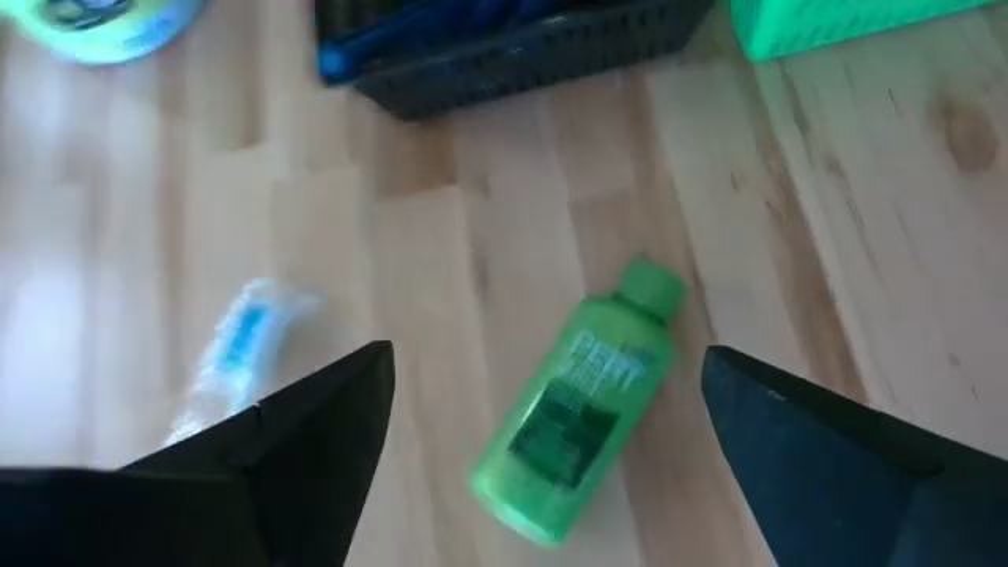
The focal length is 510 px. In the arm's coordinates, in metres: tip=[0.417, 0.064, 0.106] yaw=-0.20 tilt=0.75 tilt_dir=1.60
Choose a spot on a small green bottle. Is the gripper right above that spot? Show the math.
Small green bottle: pixel (578, 400)
Going straight down, the gripper lands at: (581, 417)
Gap right in the picture ≈ 0.000 m
Gap up in the picture ≈ 0.006 m
Picture right, in the arm's axes = (cos(yaw), sin(yaw)) = (cos(-0.20), sin(-0.20)) = (0.980, -0.199)
Picture up, in the arm's axes = (-sin(yaw), cos(yaw)) = (0.199, 0.980)
Move = gap right * picture right + gap up * picture up = 0.000 * (0.980, -0.199) + 0.006 * (0.199, 0.980) = (0.001, 0.006) m
New position = tip + move = (0.417, 0.064) + (0.001, 0.006) = (0.418, 0.070) m
Length of the move = sqrt(0.001^2 + 0.006^2) = 0.006 m
Lined up (within 0.02 m)? 0.006 < 0.02, so yes
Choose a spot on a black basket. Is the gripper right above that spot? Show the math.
Black basket: pixel (506, 63)
Going straight down, the gripper lands at: (581, 417)
Gap right in the picture ≈ -0.019 m
Gap up in the picture ≈ 0.132 m
Picture right, in the arm's axes = (cos(yaw), sin(yaw)) = (cos(-0.20), sin(-0.20)) = (0.980, -0.199)
Picture up, in the arm's axes = (-sin(yaw), cos(yaw)) = (0.199, 0.980)
Move = gap right * picture right + gap up * picture up = -0.019 * (0.980, -0.199) + 0.132 * (0.199, 0.980) = (0.008, 0.133) m
New position = tip + move = (0.417, 0.064) + (0.008, 0.133) = (0.425, 0.197) m
Length of the move = sqrt(0.008^2 + 0.133^2) = 0.133 m
Lined up (within 0.02 m)? 0.133 >= 0.02, so no
